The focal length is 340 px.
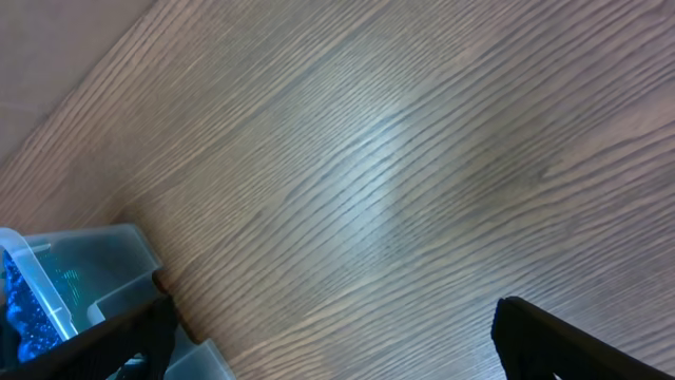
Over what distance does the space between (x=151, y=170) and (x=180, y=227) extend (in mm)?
76

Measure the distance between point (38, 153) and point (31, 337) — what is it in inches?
9.73

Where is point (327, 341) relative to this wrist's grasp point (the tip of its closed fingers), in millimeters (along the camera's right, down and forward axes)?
(-7, 130, 275)

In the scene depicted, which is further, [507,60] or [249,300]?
[249,300]

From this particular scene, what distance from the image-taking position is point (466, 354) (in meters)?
0.336

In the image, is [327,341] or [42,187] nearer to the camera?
[327,341]

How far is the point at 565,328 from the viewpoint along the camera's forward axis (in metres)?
0.071

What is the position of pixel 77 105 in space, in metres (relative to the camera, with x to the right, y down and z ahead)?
(-0.314, -0.102, 0.414)

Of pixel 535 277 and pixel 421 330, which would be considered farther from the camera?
pixel 421 330

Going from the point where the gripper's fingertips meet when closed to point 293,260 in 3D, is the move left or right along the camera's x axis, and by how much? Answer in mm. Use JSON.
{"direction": "left", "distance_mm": 44}

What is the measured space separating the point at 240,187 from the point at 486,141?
9.95 inches

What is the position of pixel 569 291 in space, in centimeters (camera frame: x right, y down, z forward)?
(21.4, 9.4, 30.9)

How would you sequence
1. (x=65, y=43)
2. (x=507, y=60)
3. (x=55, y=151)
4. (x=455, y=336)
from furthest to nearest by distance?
(x=55, y=151) → (x=65, y=43) → (x=455, y=336) → (x=507, y=60)

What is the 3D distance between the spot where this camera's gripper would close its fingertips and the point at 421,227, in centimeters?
25.4

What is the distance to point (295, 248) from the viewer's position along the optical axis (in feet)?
1.203

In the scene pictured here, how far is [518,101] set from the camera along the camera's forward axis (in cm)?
30.3

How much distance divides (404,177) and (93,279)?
318 mm

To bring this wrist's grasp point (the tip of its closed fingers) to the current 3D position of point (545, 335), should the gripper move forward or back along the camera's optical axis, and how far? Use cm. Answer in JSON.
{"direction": "back", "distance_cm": 2.2}

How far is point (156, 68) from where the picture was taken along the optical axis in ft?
1.258

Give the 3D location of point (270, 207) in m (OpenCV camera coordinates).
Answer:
(-0.069, 0.020, 0.369)

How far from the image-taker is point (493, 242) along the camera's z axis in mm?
320

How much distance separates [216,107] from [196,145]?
49 mm

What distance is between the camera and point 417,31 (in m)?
0.316

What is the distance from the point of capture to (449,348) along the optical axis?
1.114ft

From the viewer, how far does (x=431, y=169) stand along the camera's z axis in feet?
1.070

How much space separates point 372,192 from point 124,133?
0.987ft

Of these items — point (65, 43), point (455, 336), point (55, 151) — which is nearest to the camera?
point (455, 336)
